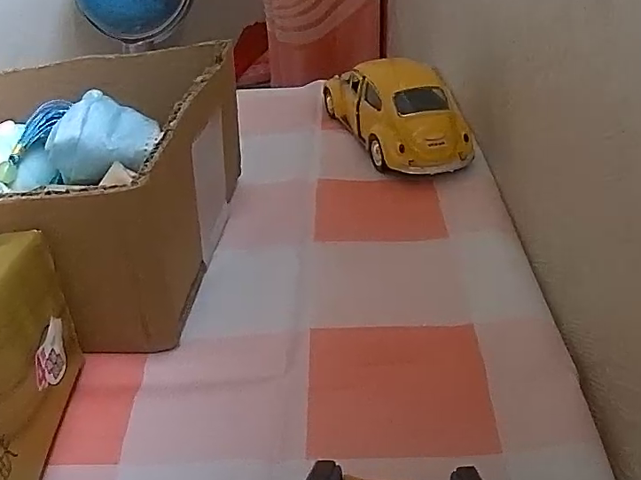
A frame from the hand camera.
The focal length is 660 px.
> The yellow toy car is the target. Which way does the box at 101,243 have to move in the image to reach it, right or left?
Right
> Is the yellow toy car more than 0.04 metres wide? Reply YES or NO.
YES
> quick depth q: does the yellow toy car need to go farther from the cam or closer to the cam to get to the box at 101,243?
Closer
